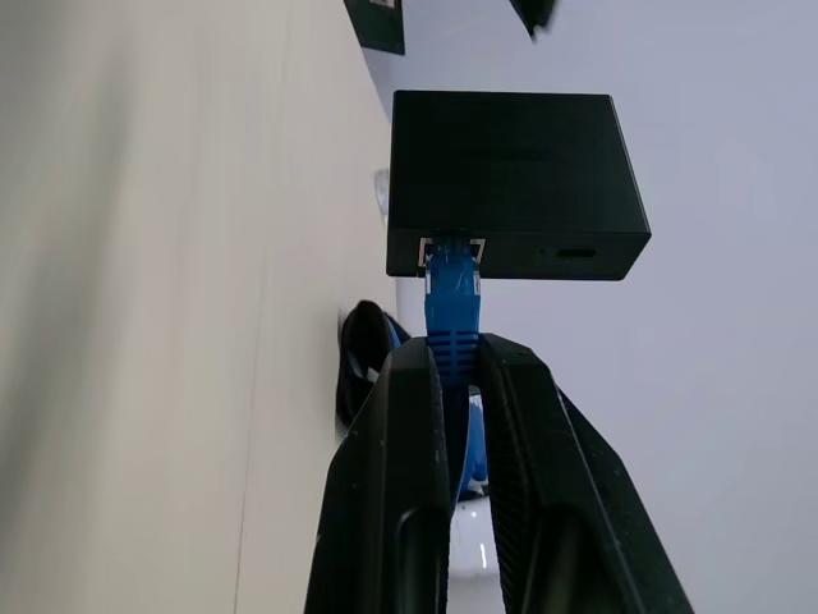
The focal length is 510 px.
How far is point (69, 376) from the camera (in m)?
0.183
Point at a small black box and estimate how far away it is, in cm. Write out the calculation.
Pixel: (511, 181)
Endpoints: (390, 183), (638, 188)
Span in pixels = √((638 − 390)² + (188 − 183)²) = 248 px
Physical span ≈ 5.4 cm
Distance = focal length × physical span / span in pixels = 510 × 5.4 / 248 = 11.1 cm
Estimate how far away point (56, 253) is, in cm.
18.1
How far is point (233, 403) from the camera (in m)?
0.288
